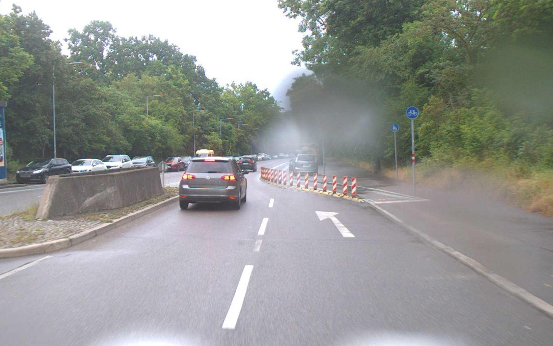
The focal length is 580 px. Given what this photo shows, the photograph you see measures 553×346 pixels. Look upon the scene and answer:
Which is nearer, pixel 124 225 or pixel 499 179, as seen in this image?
pixel 124 225

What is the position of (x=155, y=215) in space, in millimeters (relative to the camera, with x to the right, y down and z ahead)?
(-3156, 1053, 15156)

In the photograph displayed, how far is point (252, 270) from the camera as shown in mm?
8097

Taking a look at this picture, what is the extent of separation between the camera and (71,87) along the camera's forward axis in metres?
46.0

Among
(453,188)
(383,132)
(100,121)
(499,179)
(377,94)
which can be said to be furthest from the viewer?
(100,121)

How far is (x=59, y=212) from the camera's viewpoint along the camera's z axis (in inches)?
495

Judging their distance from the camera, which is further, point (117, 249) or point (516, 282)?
point (117, 249)

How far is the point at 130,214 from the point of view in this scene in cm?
1405

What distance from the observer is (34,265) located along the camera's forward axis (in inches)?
336

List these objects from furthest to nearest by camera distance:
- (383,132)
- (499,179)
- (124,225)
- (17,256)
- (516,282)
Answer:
(383,132), (499,179), (124,225), (17,256), (516,282)

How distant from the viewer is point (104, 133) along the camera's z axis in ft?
176

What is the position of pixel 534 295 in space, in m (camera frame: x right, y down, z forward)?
(2.86, 1.29, 6.54)

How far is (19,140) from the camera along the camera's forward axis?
131 feet

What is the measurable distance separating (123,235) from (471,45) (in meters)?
23.5

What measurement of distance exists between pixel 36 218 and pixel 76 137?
38.4 metres

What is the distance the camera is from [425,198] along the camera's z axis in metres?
19.4

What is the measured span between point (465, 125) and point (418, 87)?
12.2m

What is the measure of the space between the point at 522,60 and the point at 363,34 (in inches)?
418

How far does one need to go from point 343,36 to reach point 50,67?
21367mm

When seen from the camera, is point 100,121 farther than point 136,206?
Yes

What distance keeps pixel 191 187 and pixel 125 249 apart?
548cm

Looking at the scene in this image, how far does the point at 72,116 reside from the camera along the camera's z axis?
46.2m

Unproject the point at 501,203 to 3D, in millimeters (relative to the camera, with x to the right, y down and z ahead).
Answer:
(6255, 789, 16329)
